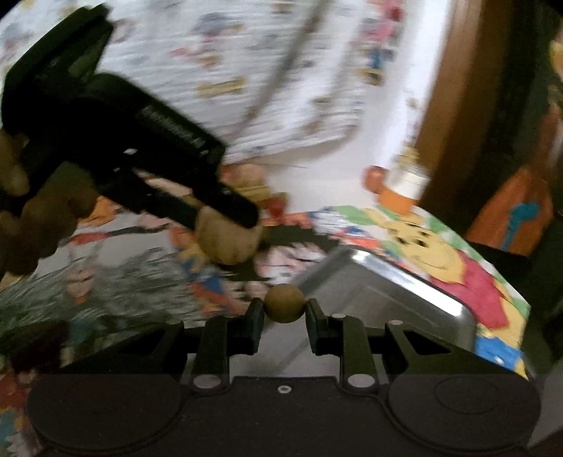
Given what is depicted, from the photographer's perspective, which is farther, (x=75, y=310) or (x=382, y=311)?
(x=382, y=311)

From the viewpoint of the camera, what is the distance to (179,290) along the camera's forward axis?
225mm

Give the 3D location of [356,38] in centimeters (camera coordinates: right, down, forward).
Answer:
(12.6, -36.0, 34.8)

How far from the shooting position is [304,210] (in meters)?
0.416

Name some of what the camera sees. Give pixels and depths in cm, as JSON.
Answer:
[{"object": "metal tray", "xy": [387, 295], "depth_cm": 28.2}, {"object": "small brown round fruit", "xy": [284, 303], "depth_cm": 12.5}]

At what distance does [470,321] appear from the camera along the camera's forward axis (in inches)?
9.42

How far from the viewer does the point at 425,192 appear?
531 mm

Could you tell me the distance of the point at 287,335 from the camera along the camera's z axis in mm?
215

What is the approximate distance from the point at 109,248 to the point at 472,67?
0.720 meters

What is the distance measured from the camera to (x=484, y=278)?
37.0cm

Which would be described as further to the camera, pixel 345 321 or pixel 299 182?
pixel 299 182

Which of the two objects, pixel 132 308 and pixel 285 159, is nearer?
pixel 132 308

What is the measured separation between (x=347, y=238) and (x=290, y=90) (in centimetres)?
25.7

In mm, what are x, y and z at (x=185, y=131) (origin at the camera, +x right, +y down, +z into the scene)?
(-43, -48, 102)

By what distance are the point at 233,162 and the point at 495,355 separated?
0.461m

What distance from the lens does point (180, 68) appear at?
0.881 ft

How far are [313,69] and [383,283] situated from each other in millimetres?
353

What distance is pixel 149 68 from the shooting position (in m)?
0.248
